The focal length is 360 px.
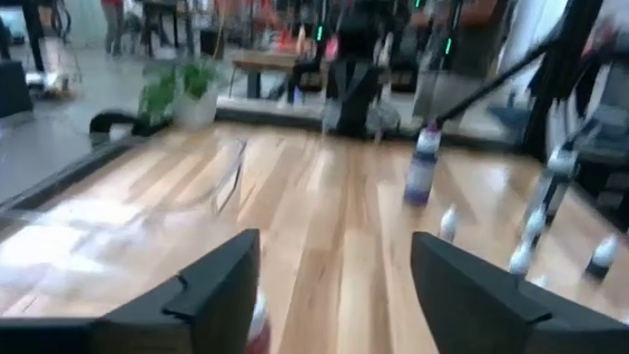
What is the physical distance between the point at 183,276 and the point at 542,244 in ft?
1.457

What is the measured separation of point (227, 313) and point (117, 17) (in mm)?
4430

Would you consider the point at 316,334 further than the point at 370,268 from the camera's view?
No

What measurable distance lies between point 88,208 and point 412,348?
0.364 meters

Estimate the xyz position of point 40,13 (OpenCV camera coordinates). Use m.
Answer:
(-2.664, -1.585, 3.476)

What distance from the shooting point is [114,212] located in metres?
0.396

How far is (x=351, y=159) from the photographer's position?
1.868ft

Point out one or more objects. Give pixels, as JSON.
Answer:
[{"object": "bottle", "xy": [254, 328]}]

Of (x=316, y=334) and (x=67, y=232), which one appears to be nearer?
(x=316, y=334)

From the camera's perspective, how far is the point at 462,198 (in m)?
0.488

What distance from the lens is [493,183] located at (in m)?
0.540

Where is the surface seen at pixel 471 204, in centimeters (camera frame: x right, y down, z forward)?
(20.7, 3.6, 47.7)

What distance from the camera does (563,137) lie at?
64.1 cm

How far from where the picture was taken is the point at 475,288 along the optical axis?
0.242 ft

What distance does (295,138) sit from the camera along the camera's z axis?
2.075 feet

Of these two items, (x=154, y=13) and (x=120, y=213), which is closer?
(x=120, y=213)

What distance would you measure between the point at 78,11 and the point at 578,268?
15.011ft

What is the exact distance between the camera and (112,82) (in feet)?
10.976
